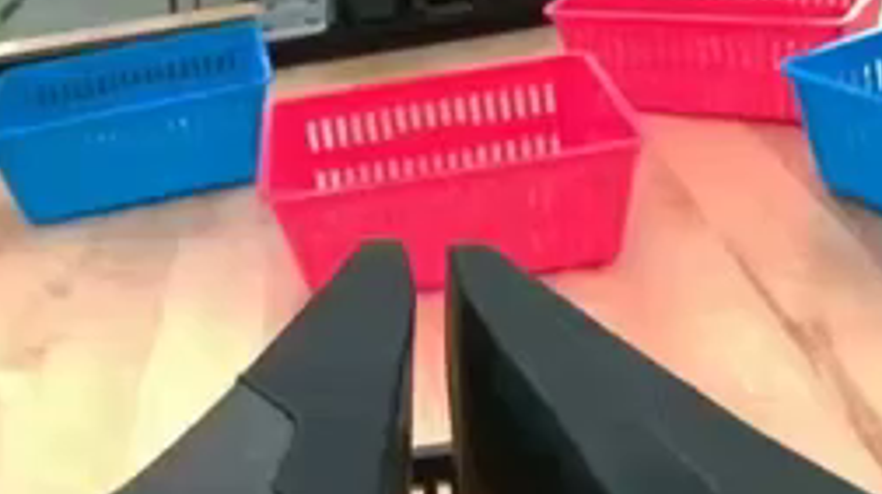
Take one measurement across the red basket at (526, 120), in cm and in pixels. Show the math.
Real size ≈ 14.0 cm
Edges: (270, 203), (633, 151)
Apparent size = √((633 − 270)² + (203 − 151)²) = 367 px
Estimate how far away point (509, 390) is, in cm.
8.0
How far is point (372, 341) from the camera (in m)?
0.084
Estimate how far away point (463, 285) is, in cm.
9.4
